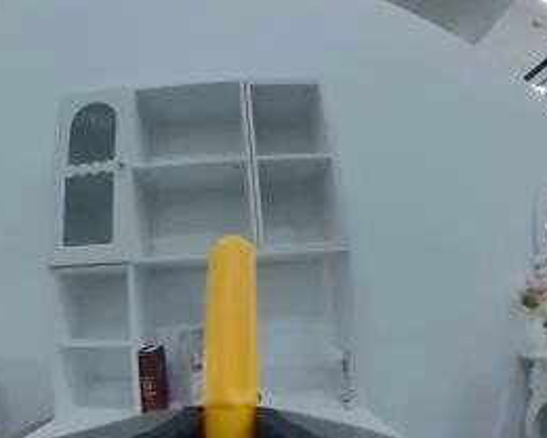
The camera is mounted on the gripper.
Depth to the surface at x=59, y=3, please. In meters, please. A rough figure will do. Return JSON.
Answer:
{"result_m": 1.5}
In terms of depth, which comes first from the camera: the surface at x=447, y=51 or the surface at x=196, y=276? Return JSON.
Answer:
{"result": "surface at x=196, y=276"}
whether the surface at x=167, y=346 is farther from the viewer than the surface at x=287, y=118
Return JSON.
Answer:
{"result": false}
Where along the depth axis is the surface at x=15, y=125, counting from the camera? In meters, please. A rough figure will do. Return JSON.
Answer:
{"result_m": 1.3}
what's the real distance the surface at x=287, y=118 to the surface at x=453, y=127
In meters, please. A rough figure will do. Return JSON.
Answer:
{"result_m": 0.8}
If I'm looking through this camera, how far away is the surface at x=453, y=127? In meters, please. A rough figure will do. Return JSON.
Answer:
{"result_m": 1.5}
